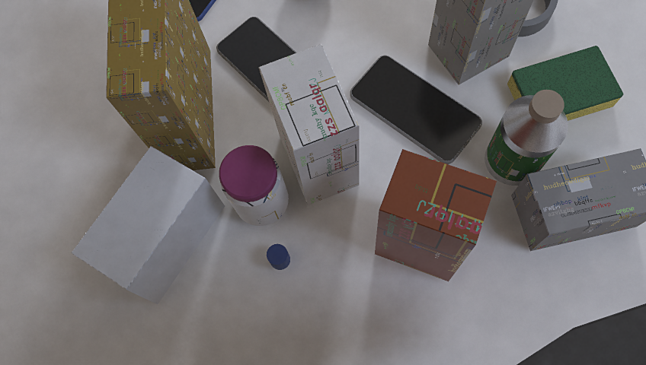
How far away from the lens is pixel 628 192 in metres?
0.633

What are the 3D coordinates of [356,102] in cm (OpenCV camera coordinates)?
(4.2, -9.9, 76.1)

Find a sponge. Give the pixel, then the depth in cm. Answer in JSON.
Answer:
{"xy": [571, 80], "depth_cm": 72.5}

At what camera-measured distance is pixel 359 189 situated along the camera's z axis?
72.8cm

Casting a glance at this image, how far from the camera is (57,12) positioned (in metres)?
0.835

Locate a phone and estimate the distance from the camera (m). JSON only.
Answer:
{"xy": [416, 109], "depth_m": 0.749}

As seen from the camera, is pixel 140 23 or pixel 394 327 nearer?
pixel 140 23

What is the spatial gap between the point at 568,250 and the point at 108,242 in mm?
493

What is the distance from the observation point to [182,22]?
65.4 centimetres

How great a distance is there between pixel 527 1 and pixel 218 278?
1.488ft

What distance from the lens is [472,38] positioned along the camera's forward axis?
0.667m

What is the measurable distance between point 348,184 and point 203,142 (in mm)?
170

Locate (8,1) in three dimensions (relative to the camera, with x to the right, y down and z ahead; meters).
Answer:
(-0.428, -0.247, 0.846)

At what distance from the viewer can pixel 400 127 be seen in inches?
29.23

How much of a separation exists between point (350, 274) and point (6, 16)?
1.907ft

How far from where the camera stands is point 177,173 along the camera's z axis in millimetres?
640

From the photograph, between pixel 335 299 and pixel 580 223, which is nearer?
pixel 580 223

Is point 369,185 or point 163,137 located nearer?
point 163,137

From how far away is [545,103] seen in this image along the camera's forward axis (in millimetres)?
591

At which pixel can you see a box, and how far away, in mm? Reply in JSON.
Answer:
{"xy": [582, 199], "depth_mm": 634}
